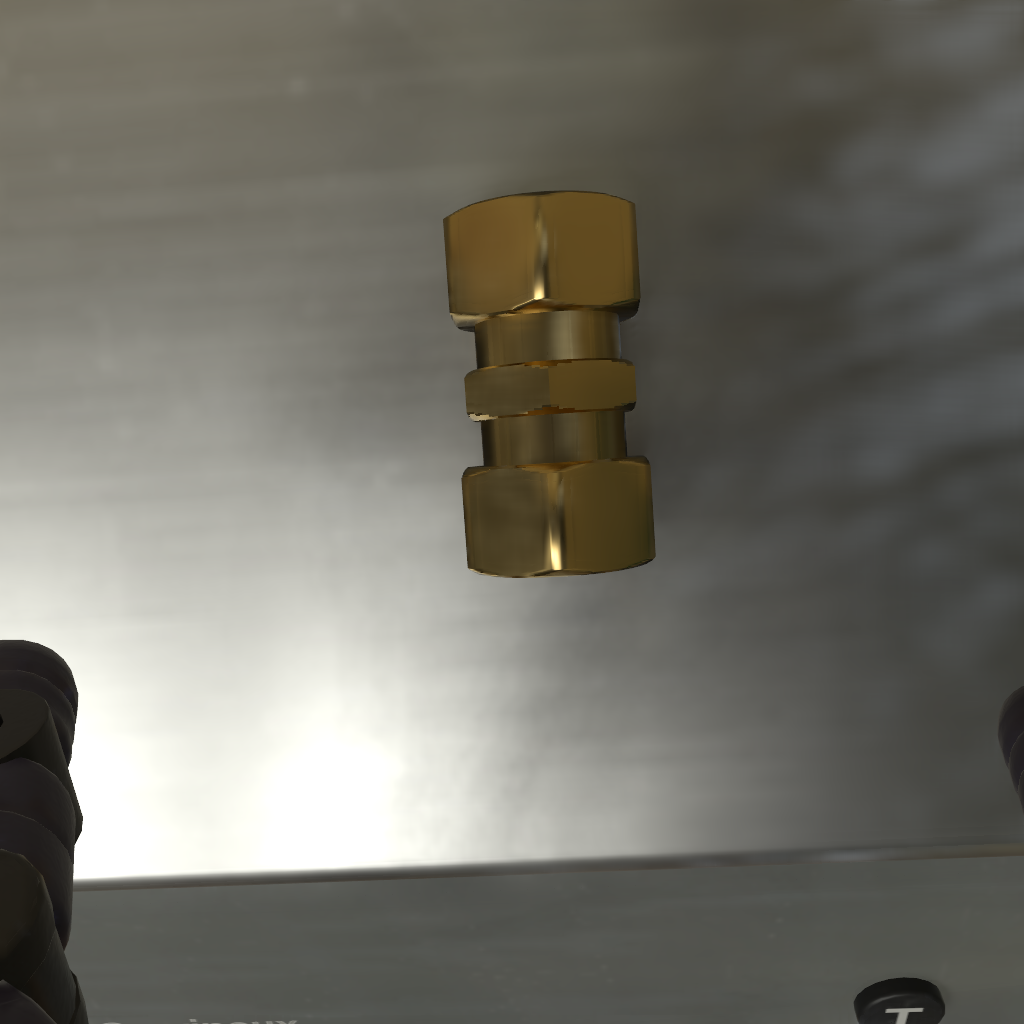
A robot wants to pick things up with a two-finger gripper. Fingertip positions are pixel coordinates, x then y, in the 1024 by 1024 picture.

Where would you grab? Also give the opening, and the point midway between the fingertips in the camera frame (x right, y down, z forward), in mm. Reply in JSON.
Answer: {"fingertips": [[394, 405], [711, 380]], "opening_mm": 49, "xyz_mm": [6, -18, 153]}

